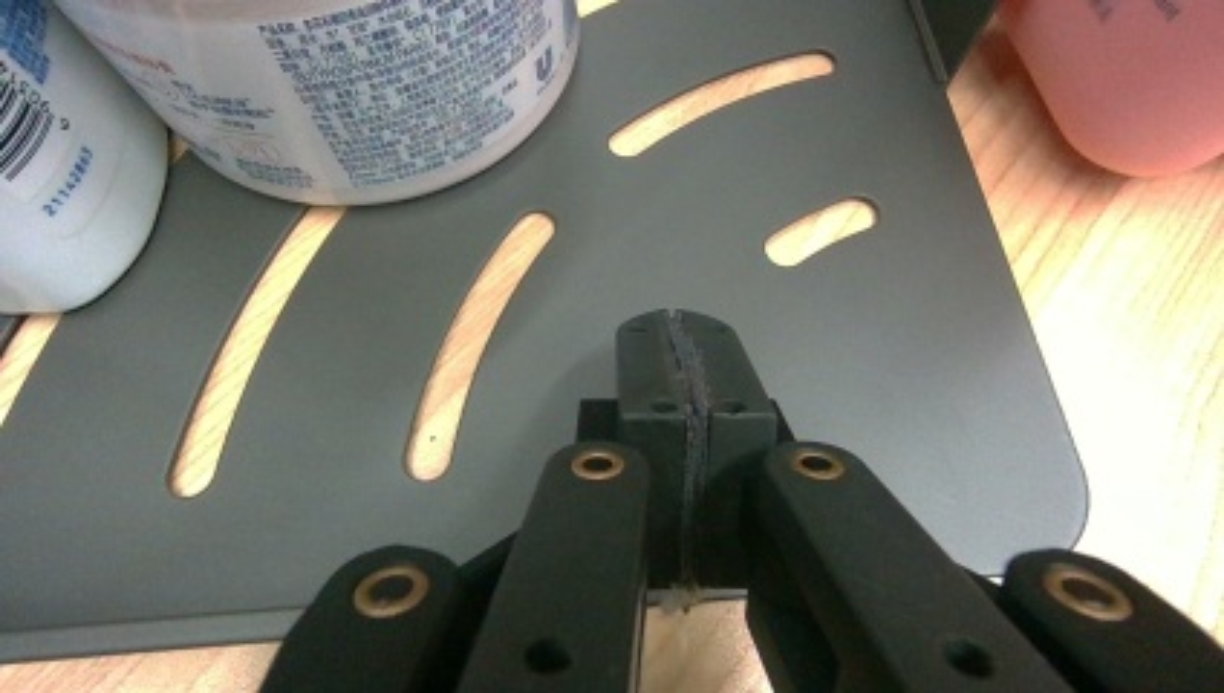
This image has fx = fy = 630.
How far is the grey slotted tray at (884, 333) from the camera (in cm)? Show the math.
True size ≈ 18.3 cm
Edge pixels: (40, 358), (1009, 268)
Size in the image = sqrt((1009 - 40)^2 + (358 - 268)^2) = 973 px
Depth = focal length * true size / size in the image = 630 * 18.3 / 973 = 11.8 cm
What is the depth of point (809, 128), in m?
0.134
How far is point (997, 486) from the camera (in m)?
0.104
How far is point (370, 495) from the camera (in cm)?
10.4
